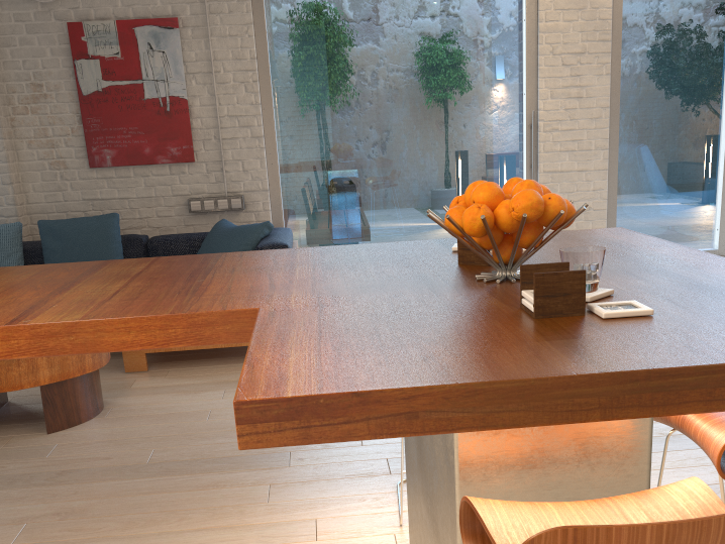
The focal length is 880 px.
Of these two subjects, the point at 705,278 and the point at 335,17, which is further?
the point at 335,17

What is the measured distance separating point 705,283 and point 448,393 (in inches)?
34.9

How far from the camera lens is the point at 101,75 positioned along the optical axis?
21.3 ft

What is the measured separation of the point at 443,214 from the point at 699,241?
2.07 metres

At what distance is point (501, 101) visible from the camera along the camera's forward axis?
6.82 meters

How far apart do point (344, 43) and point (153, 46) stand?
1329mm

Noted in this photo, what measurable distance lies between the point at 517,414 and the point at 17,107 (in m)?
6.07

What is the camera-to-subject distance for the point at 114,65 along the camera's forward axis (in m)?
6.50

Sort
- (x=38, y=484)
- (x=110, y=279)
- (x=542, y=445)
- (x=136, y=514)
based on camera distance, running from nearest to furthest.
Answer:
(x=542, y=445)
(x=110, y=279)
(x=136, y=514)
(x=38, y=484)

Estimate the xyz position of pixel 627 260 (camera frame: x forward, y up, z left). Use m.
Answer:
(2.20, 0.03, -0.66)

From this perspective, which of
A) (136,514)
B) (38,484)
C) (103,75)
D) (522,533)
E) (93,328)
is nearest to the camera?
(522,533)

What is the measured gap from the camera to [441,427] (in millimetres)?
1216

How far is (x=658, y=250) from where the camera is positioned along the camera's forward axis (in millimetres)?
2344

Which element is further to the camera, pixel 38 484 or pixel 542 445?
pixel 38 484

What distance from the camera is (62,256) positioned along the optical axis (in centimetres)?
608

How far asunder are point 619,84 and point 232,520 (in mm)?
5006

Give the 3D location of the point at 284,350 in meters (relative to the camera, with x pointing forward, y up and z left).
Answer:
(1.47, -0.13, 0.13)

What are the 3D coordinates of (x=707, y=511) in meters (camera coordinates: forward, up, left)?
(1.30, -0.36, -0.53)

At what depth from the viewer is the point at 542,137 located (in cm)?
678

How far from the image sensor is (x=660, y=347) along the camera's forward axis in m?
1.34

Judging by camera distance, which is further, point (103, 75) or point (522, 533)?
point (103, 75)

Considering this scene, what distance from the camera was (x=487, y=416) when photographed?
1.22m

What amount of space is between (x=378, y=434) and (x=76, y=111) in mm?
5872
